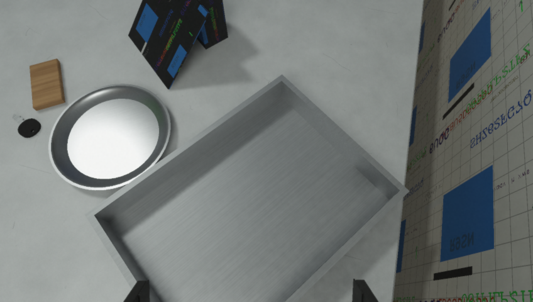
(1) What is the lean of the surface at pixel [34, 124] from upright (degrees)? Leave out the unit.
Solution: 89
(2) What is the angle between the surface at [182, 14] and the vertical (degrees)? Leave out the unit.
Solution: 43
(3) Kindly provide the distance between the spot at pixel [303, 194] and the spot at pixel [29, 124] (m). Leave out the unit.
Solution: 0.333
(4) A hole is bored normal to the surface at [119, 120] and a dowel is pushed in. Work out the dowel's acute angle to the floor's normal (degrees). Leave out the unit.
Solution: 0
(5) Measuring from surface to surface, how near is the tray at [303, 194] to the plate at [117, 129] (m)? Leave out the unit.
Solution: 0.011
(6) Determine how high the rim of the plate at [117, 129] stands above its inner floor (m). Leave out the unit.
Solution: 0.009
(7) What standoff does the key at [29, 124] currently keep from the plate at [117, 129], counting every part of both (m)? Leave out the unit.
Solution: 0.025
